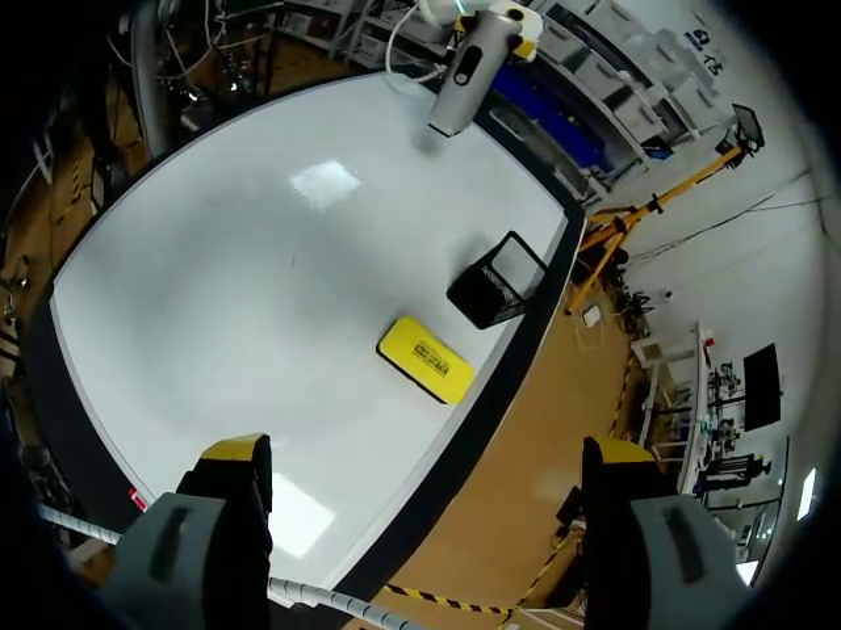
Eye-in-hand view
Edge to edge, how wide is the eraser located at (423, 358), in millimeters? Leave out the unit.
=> 54
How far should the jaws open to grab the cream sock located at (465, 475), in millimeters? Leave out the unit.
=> not in view
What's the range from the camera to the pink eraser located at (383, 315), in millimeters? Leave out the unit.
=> not in view
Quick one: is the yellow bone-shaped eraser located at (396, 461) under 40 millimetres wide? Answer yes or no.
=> not in this picture
